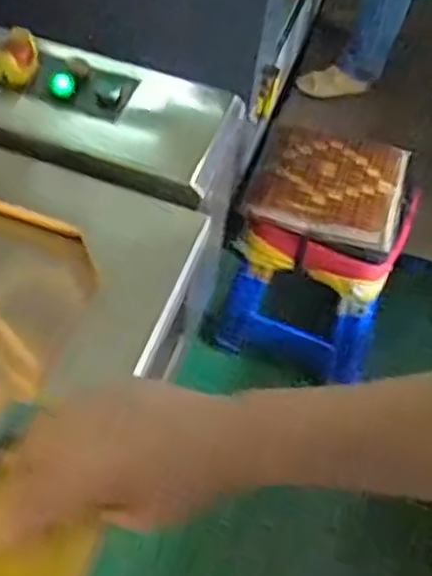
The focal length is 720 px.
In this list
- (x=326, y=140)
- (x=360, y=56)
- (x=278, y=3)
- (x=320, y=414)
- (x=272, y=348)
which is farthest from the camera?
(x=360, y=56)

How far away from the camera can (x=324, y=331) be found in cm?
166.6

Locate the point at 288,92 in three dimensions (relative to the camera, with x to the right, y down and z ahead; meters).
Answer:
(0.239, -0.644, 2.332)

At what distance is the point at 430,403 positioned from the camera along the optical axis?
1.516 feet

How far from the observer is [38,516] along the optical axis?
42.4 centimetres

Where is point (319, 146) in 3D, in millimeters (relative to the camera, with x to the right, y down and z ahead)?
(220, -302, 1526)

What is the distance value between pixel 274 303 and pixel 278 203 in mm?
285

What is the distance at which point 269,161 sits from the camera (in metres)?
1.474

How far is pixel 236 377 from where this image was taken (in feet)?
5.647

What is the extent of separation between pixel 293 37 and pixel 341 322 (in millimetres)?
984

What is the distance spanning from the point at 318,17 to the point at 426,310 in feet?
3.191

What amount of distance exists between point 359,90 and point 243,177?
1.039 m

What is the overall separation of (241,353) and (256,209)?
0.441m

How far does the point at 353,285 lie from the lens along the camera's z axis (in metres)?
1.528

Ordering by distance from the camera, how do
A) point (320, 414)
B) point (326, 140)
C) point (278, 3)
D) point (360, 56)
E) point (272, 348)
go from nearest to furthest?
point (320, 414), point (278, 3), point (326, 140), point (272, 348), point (360, 56)

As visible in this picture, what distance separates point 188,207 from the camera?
0.783 meters

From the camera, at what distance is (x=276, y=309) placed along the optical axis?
165.6 centimetres

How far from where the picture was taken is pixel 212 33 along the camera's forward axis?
4.996 ft

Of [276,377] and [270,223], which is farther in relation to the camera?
[276,377]

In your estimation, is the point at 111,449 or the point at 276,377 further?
the point at 276,377

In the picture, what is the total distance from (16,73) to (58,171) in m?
0.153

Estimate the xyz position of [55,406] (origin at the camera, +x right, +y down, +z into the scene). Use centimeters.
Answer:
(-11.1, 8.1, 49.7)

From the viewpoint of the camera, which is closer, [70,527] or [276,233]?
[70,527]
